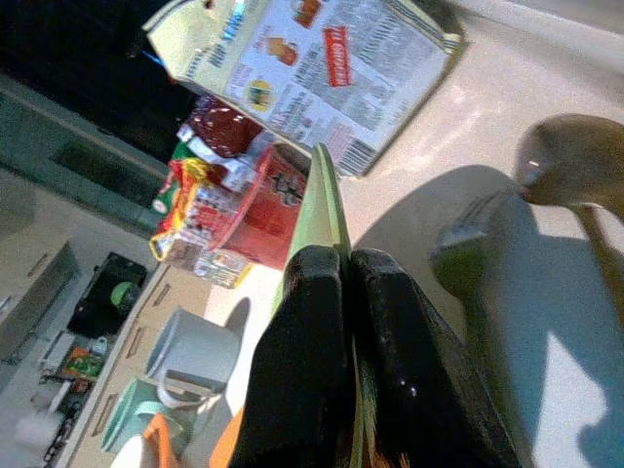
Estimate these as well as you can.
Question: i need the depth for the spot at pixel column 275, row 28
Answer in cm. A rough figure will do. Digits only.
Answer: 29

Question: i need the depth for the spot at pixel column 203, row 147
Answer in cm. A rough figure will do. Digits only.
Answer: 45

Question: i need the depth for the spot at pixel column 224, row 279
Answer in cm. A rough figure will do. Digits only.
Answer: 56

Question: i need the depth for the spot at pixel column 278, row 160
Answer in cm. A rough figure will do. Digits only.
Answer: 39

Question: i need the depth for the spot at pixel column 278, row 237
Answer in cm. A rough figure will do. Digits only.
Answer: 38

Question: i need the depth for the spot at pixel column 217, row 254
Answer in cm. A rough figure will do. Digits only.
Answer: 54

